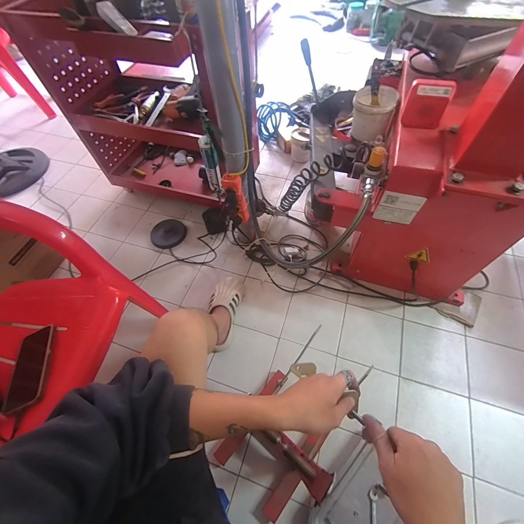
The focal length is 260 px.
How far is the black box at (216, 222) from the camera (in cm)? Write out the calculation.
Edges: (214, 207), (214, 235)
Physical size: about 13.3 cm
Size in pixels = 235 - 207 = 28 px
Distance from the camera = focal length * physical size / size in pixels = 260 * 13.3 / 28 = 123.5 cm
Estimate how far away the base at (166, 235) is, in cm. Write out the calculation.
Edges: (150, 234), (186, 233)
Physical size: about 17.1 cm
Size in pixels = sqrt((186 - 150)^2 + (234 - 233)^2) = 36 px
Distance from the camera = focal length * physical size / size in pixels = 260 * 17.1 / 36 = 123.5 cm
